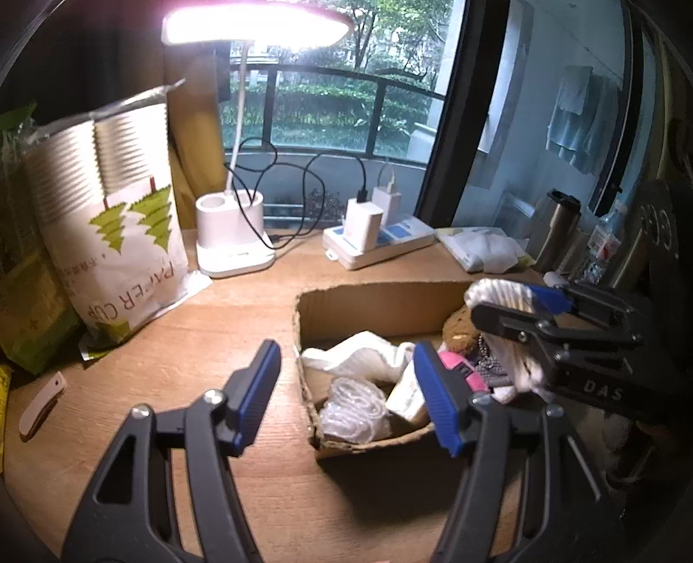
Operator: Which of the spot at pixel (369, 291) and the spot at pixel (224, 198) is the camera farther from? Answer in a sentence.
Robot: The spot at pixel (224, 198) is further away.
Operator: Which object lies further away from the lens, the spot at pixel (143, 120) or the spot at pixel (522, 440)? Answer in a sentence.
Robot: The spot at pixel (143, 120) is more distant.
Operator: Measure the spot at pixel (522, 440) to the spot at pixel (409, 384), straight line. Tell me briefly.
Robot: Roughly 10.2 cm in a straight line.
